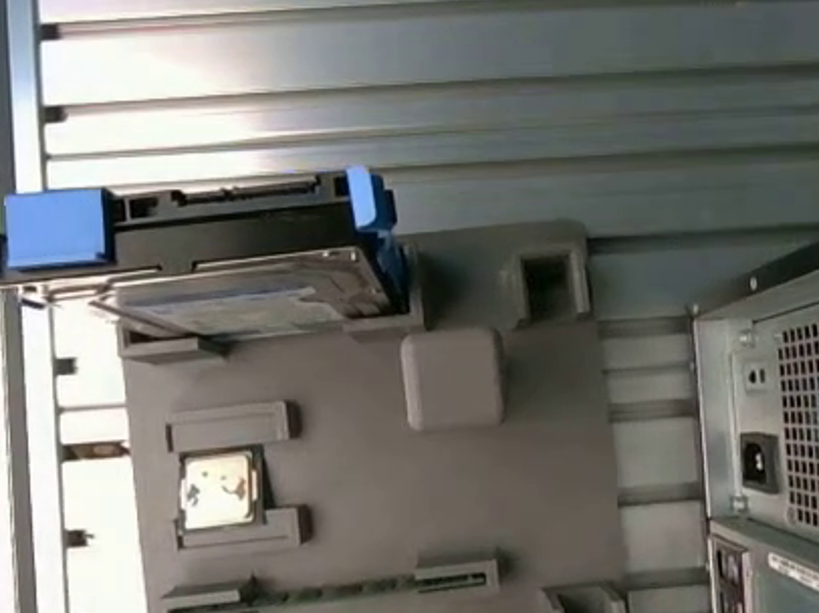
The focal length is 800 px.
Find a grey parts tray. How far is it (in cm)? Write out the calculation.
Location: (378, 503)
Opposite edges: (138, 494), (611, 444)
Apparent size = sqrt((611 - 138)^2 + (494 - 444)^2) = 476 px
Actual size ≈ 21.7 cm
Distance = focal length * actual size / apparent size = 800 * 21.7 / 476 = 36.5 cm
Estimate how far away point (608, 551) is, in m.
0.37
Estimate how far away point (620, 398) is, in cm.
37.7
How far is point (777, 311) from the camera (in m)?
0.31
